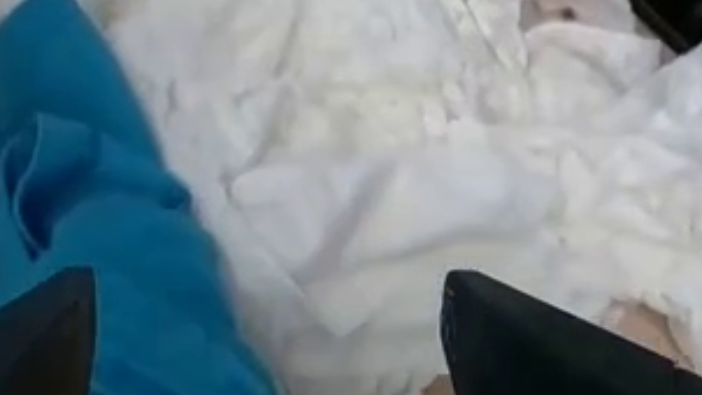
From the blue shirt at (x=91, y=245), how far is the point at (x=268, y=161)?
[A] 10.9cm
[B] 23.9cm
[A] 10.9cm
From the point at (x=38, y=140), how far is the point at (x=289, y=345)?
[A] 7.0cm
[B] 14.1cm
[B] 14.1cm
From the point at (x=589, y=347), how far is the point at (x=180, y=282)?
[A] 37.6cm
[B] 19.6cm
[B] 19.6cm
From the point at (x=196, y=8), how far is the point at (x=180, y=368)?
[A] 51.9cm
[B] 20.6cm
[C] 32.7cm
[B] 20.6cm
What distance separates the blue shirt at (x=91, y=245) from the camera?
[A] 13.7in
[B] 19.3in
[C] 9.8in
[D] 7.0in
[C] 9.8in
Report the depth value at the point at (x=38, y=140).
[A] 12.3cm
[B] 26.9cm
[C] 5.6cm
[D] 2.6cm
[B] 26.9cm
